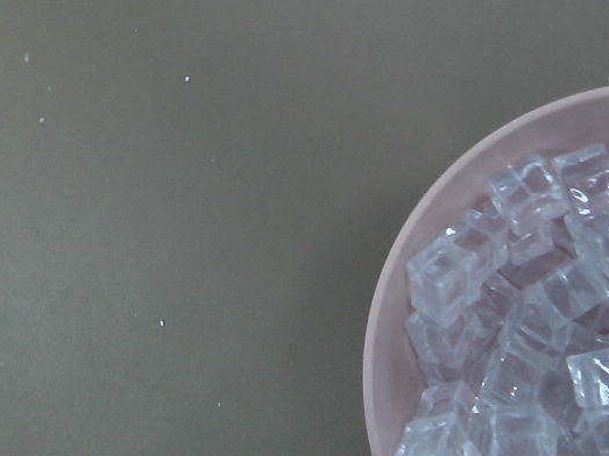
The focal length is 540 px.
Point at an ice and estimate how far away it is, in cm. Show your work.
Position in the image: (530, 199)
Opposite edges: (498, 212), (556, 179)
Size in pixels = sqrt((556 - 498)^2 + (212 - 179)^2) = 67 px
Actual size ≈ 2.6 cm
Distance from the camera = focal length * actual size / size in pixels = 540 * 2.6 / 67 = 21.0 cm
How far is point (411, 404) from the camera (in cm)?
20.9
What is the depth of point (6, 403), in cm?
34.4
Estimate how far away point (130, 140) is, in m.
0.357
